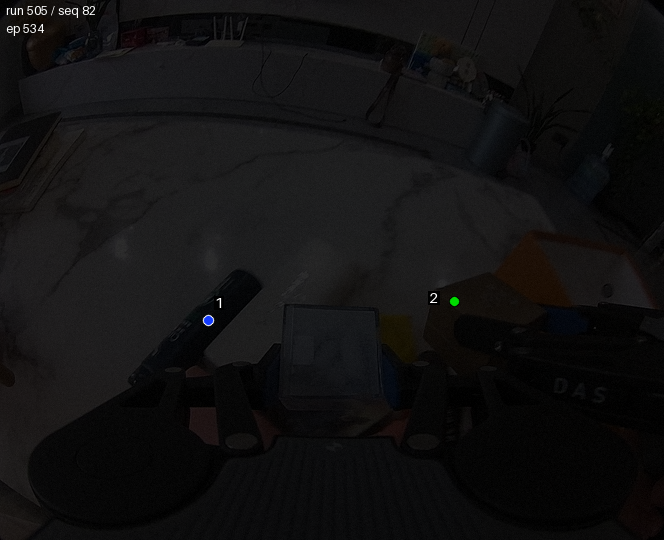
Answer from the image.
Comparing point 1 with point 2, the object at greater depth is point 1.
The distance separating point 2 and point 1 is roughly 0.175m.
